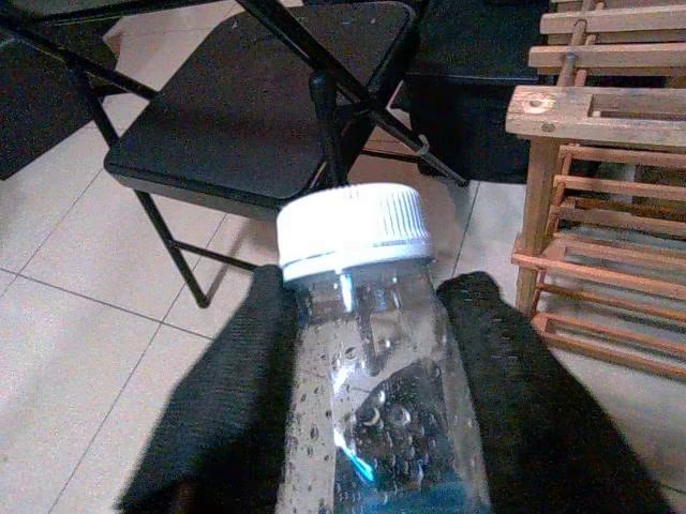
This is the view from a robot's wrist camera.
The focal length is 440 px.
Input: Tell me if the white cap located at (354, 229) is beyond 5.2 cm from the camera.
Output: Yes
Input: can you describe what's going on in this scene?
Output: a clear plastic bottle with a white lid is held between two dark gripper fingers, with droplets visible on the bottle. behind it there's a black folding chair on a pale tiled floor. a wooden slatted rack stands on the right.
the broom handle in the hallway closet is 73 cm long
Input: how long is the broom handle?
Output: 73 cm
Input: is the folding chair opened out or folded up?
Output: opened out
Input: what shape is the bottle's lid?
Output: it's a short, round cylinder with ridged sides.
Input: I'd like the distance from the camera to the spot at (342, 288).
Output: 7.8 cm or so.
